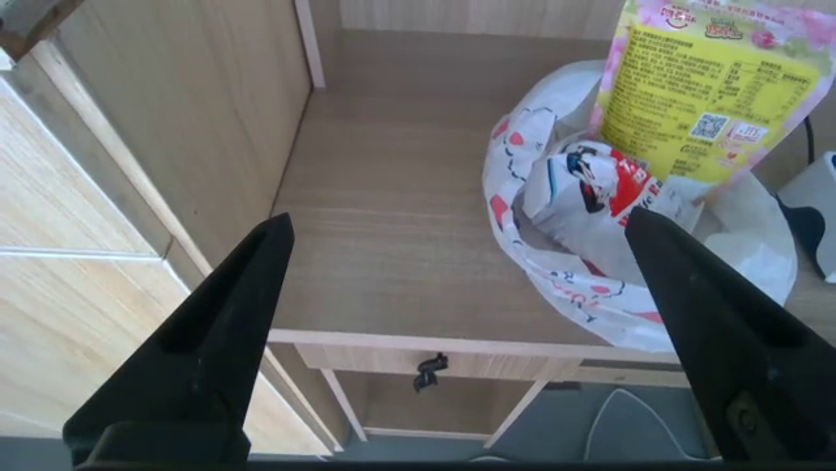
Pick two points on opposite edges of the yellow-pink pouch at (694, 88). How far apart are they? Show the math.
Physical span ≈ 16.4 cm
Endpoints: (607, 64), (803, 118)
Span in pixels = √((803 - 607)² + (118 - 64)²) = 203 px
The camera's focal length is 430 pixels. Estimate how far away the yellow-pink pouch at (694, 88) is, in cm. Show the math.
Depth = focal length · physical span / span in pixels = 430 · 16.4 / 203 = 34.7 cm
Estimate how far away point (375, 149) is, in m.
0.492
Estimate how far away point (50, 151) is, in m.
0.205
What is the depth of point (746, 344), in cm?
8.0
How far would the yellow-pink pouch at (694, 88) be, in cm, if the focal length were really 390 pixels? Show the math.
Depth = focal length · physical span / span in pixels = 390 · 16.4 / 203 = 31.5 cm
